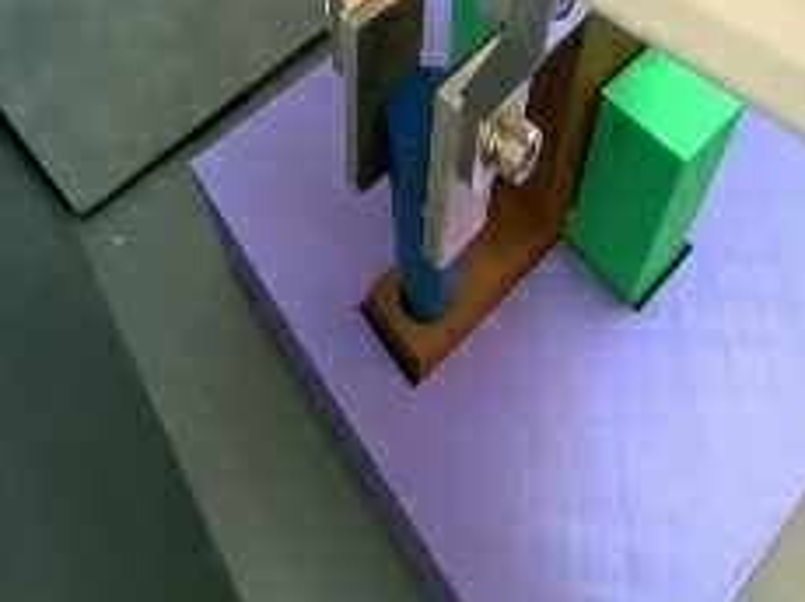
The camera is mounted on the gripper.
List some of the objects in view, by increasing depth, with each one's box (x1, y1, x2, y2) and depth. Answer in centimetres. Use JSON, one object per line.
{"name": "green rectangular block", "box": [567, 49, 742, 308], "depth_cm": 15.6}
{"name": "brown block", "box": [364, 14, 644, 385], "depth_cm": 20.1}

